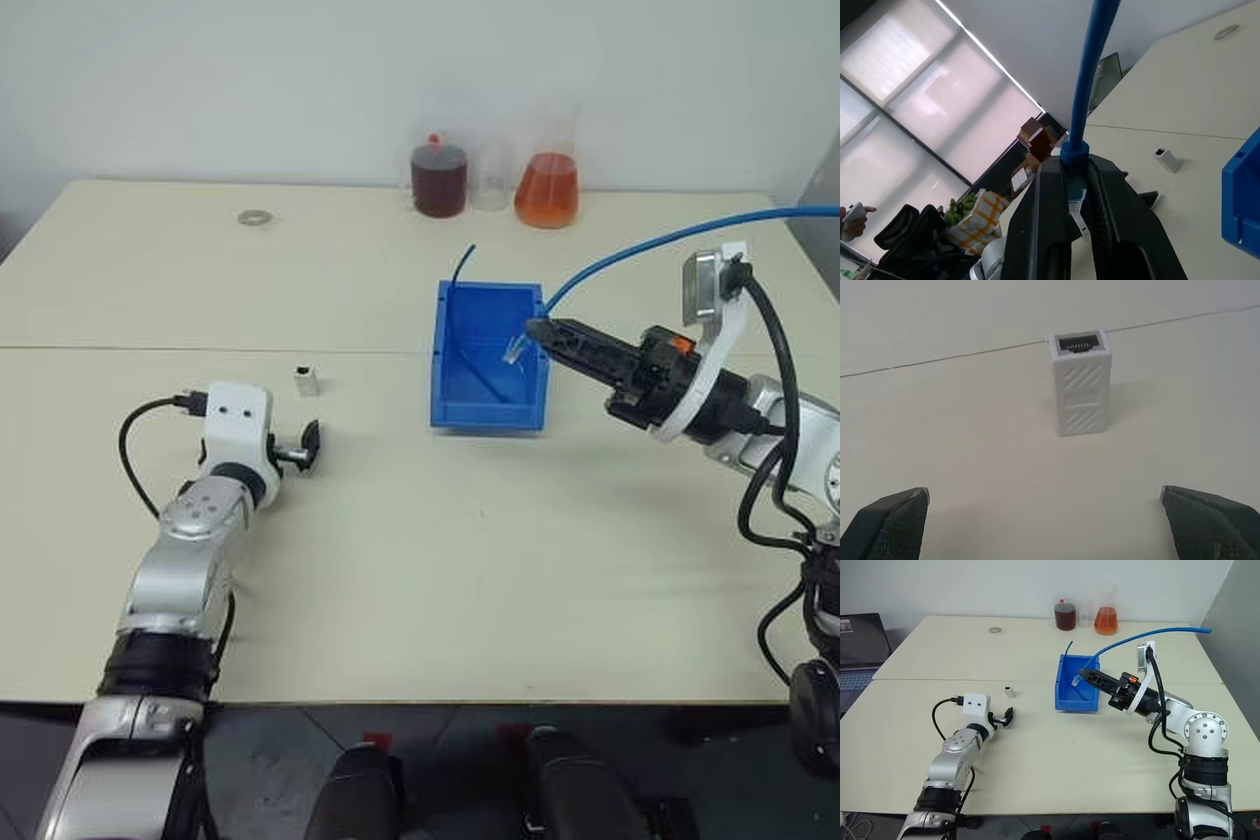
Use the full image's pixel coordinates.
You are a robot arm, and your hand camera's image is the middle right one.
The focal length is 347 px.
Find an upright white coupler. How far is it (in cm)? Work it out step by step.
Location: (1080, 384)
Endpoints: (1078, 333), (1088, 433)
Span in the image = sqrt((1088 - 1078)**2 + (433 - 333)**2) = 100 px
True span ~ 3.5 cm
Distance = focal length * true span / span in the image = 347 * 3.5 / 100 = 12.1 cm
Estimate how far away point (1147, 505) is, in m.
0.105
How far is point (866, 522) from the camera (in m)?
0.071
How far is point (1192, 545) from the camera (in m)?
0.081
